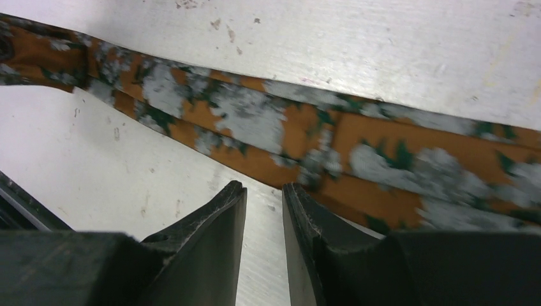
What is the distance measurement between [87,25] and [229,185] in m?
0.236

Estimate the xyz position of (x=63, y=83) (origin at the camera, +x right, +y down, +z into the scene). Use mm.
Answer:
(-176, -59, 235)

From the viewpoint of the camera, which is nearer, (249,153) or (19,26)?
(249,153)

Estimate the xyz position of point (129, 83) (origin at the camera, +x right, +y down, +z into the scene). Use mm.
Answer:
(-111, -55, 220)

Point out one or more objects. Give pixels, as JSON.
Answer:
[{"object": "flat tie", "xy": [319, 140]}]

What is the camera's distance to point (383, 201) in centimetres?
14.6

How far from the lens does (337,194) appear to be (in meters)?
0.156

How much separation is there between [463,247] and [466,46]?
0.141 m

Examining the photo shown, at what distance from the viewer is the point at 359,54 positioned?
15.5 centimetres

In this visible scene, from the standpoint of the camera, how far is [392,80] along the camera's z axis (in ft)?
0.485

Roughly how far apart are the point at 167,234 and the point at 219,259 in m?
0.018

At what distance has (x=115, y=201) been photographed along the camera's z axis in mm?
241

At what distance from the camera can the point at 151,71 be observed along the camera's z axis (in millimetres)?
211

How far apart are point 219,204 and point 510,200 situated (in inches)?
4.93

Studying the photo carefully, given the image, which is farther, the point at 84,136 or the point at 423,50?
the point at 84,136

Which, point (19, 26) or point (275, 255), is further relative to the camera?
point (19, 26)

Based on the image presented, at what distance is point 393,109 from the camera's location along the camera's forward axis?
14.5cm

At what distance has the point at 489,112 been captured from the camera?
130mm
